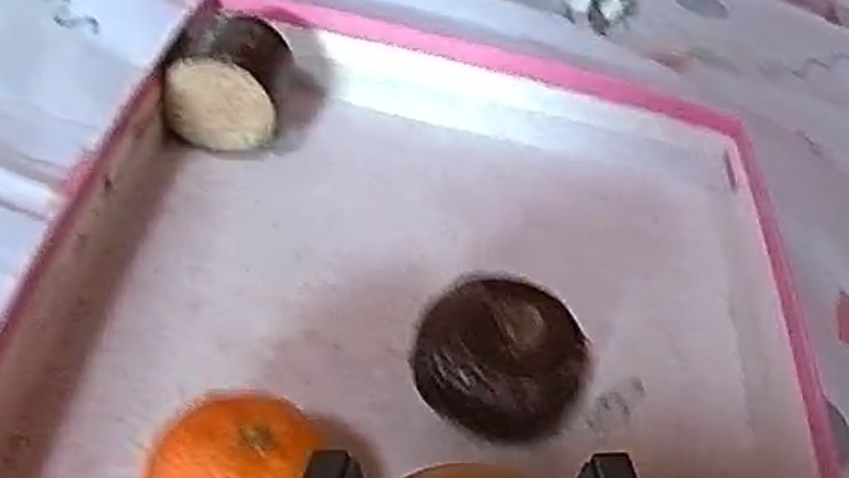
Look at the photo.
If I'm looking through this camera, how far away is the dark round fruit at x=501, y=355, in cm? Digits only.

21.3

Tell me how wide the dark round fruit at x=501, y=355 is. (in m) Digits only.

0.042

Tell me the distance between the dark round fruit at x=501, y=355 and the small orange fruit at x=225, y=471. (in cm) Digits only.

7.6

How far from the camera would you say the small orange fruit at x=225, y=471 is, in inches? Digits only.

6.3

